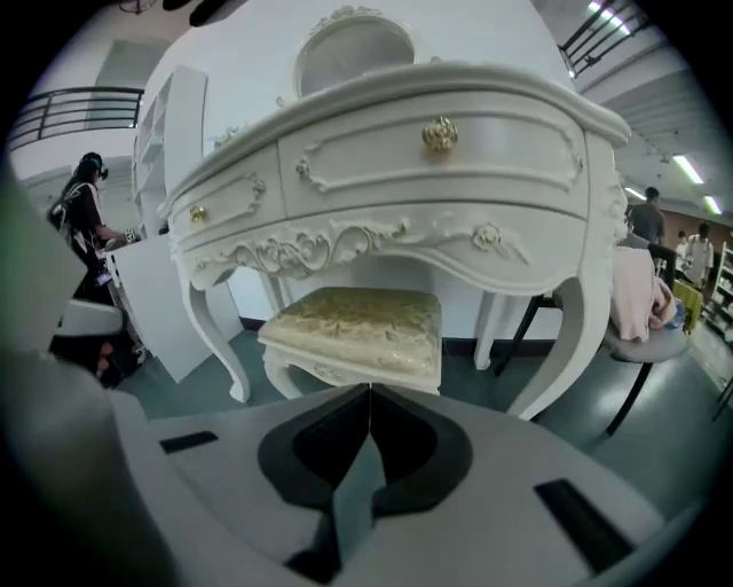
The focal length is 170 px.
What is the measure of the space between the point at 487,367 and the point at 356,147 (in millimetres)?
859

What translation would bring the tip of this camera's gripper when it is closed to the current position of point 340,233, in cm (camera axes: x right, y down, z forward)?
(-2.8, -13.0, 9.4)

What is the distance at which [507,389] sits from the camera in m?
0.55

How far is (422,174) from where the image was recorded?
148 mm

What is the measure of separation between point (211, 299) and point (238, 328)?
0.932 feet

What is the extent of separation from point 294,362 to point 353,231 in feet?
0.87

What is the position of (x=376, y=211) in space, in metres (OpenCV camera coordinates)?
(0.007, -0.094, 0.179)

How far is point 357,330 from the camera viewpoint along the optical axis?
280mm

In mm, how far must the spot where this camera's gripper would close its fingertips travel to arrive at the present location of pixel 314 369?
221

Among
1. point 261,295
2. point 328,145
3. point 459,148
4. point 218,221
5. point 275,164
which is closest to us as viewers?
point 459,148

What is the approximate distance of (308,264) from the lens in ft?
0.75

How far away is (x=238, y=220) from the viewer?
0.23 meters

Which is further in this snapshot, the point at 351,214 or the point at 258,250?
the point at 258,250

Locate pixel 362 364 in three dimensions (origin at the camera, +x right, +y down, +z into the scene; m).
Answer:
(-0.011, 0.098, 0.243)

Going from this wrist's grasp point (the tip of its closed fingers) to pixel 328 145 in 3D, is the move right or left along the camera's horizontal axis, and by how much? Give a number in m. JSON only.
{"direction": "left", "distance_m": 0.042}

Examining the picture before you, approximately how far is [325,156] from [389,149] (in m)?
0.08

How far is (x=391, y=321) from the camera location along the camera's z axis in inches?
11.55

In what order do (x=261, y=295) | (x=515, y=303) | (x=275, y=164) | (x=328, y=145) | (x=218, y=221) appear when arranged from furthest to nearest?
(x=261, y=295) > (x=515, y=303) > (x=218, y=221) > (x=275, y=164) > (x=328, y=145)

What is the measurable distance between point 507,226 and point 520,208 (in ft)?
0.07

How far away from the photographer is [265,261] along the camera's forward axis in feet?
0.82

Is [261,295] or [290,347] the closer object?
[290,347]

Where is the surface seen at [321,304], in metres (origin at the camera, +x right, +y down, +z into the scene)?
(-0.108, 0.017, 0.377)

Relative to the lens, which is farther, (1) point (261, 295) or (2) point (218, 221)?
(1) point (261, 295)

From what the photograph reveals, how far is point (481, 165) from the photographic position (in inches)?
4.84

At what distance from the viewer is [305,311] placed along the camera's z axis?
13.86 inches

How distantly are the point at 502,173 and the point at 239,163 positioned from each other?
1.151 feet

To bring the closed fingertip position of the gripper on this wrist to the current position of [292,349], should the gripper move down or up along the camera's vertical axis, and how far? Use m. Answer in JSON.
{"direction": "down", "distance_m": 0.041}
